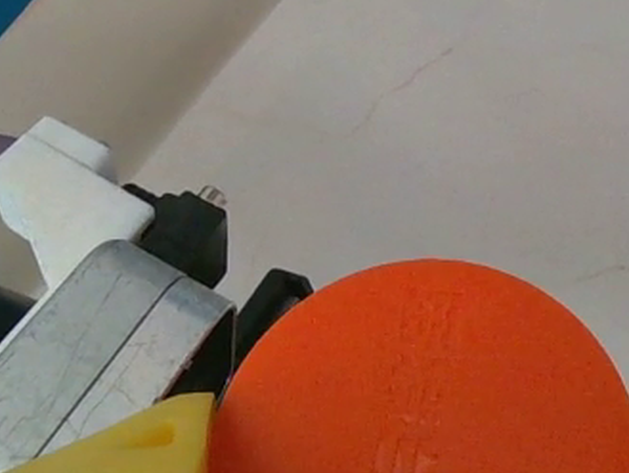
Between the surface at x=517, y=269 and the surface at x=83, y=167, the one that comes first in depth is the surface at x=83, y=167.
Of the surface at x=213, y=14 and the surface at x=37, y=445, the one farther from the camera is the surface at x=213, y=14.
The picture puts the surface at x=528, y=343 at a depth of 8 cm.
The 3D distance between the surface at x=528, y=343 and the surface at x=102, y=263 comes to 7 cm.
